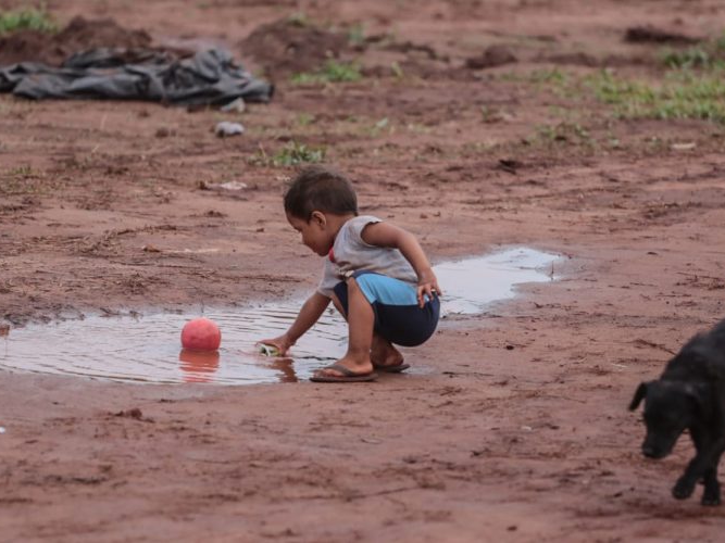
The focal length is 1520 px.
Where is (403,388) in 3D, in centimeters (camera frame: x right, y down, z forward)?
(17, 47, 610)

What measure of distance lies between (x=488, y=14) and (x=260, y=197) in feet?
35.4

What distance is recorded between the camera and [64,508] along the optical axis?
4428 mm

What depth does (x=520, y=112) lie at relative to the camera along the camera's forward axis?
1474 cm

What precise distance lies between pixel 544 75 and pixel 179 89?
440cm

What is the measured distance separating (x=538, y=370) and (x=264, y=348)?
1.21m

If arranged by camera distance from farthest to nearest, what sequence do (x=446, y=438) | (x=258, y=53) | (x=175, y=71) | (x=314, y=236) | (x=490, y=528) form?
(x=258, y=53) > (x=175, y=71) > (x=314, y=236) > (x=446, y=438) > (x=490, y=528)

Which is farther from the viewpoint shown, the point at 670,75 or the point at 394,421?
the point at 670,75

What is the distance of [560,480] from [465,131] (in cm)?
920

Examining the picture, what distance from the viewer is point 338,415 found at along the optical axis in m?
5.56

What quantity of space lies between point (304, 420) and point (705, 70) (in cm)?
1349

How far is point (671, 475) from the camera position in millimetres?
4881

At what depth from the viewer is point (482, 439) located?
17.3 feet

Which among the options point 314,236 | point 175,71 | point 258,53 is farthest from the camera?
point 258,53

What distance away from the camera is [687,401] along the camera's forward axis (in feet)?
14.1

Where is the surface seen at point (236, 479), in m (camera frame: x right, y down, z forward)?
(-0.39, 0.64, 4.73)

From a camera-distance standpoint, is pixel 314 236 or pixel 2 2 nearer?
pixel 314 236

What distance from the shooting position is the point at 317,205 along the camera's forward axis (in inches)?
252

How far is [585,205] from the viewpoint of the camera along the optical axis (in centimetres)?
1091

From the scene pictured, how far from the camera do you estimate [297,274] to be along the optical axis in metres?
8.49

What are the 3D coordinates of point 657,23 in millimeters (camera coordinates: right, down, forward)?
(4066, -3430, 20943)

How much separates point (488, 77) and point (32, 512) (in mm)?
13161
